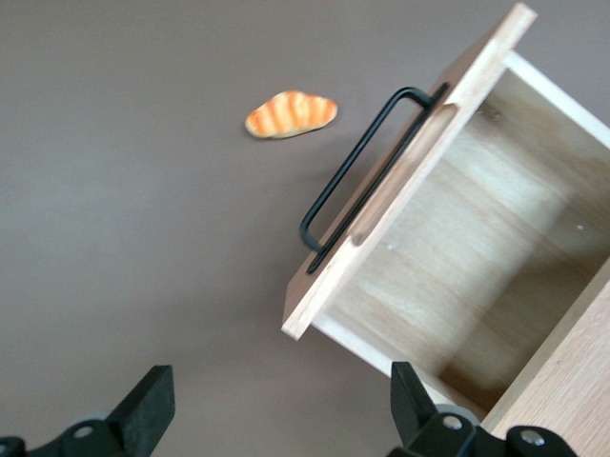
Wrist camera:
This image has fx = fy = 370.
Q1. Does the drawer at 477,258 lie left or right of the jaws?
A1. right

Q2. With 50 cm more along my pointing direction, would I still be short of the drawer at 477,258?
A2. no

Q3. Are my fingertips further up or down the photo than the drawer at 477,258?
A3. down

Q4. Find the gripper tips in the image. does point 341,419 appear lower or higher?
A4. lower

